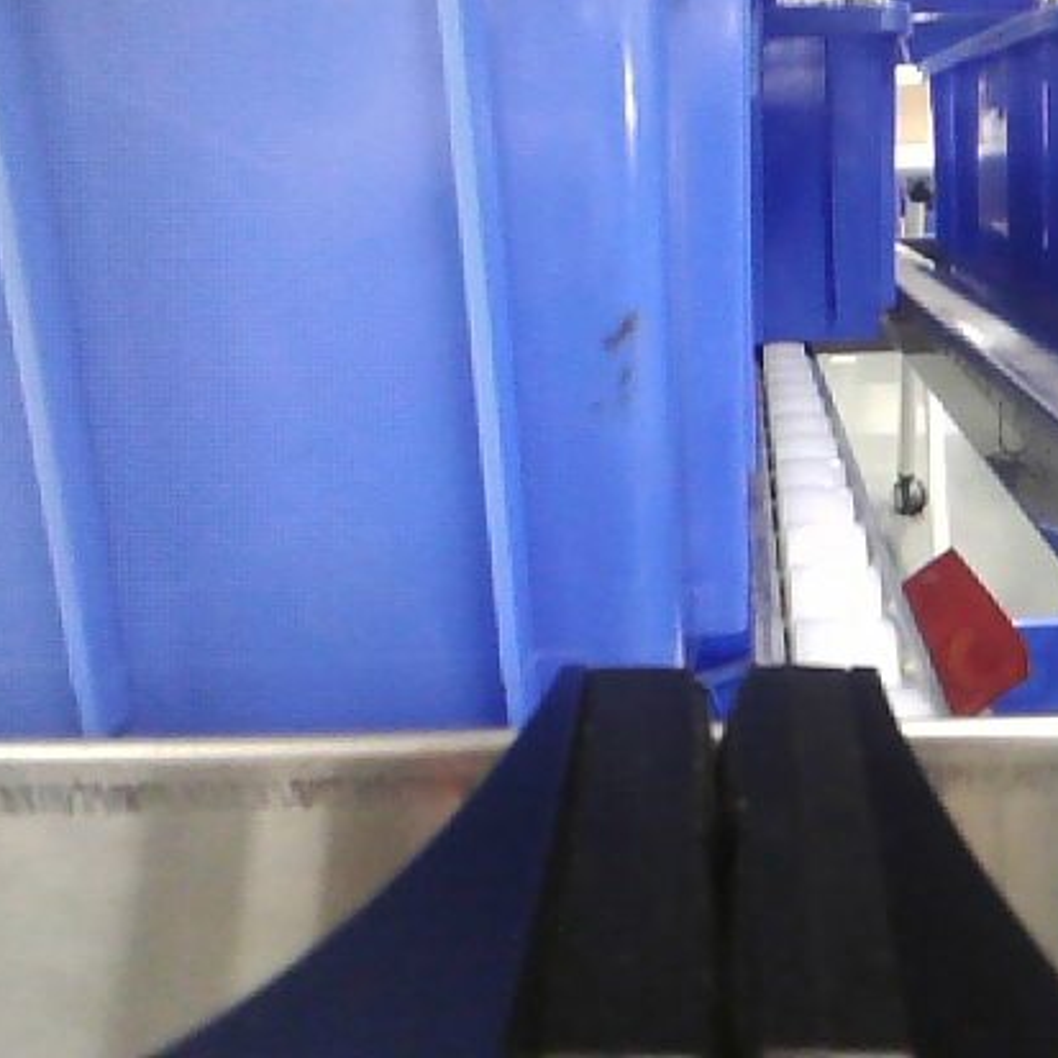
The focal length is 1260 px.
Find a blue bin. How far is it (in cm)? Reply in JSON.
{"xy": [828, 57], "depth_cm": 64.9}
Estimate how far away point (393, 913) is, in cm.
7.7
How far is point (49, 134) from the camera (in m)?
0.185
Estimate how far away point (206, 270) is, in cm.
19.3
